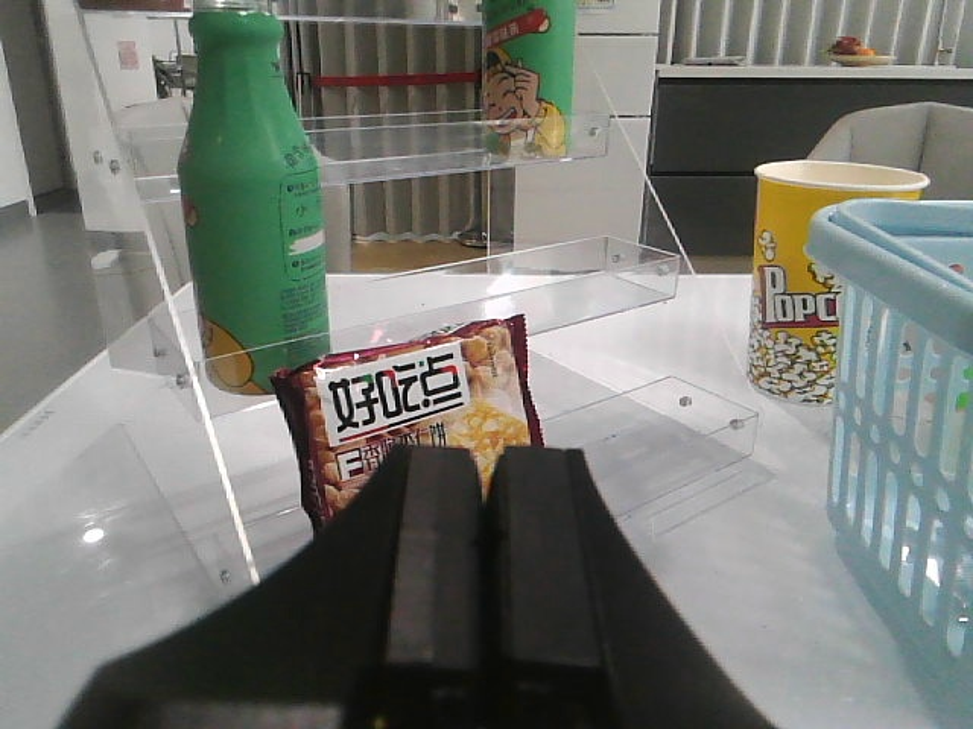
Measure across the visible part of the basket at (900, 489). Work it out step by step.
Physical span ≈ 21.8 cm
Edge pixels: (889, 201), (889, 623)
Apparent span = 623 − 201 = 422 px
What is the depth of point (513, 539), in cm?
8.8
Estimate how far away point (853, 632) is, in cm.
36.6
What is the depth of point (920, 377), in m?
0.32
